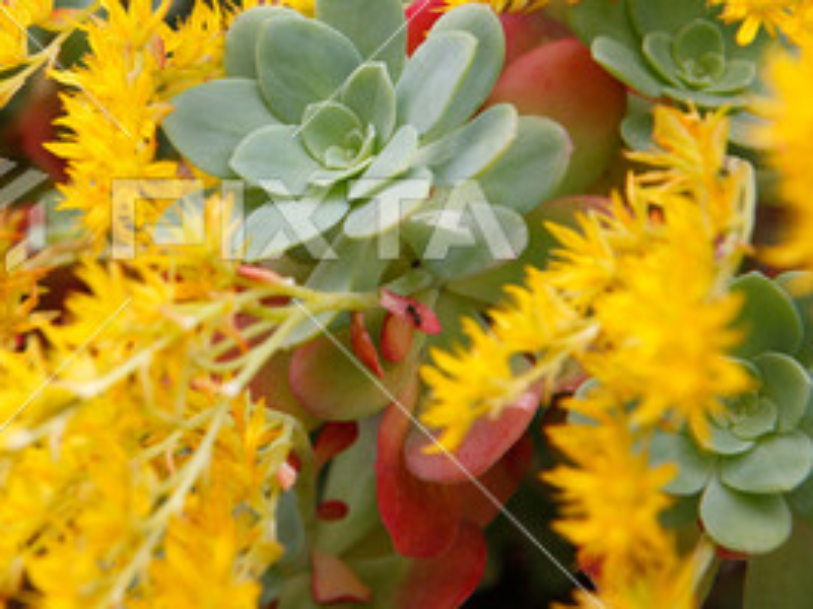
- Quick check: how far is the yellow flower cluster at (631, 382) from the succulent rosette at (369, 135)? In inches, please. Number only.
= 1.9
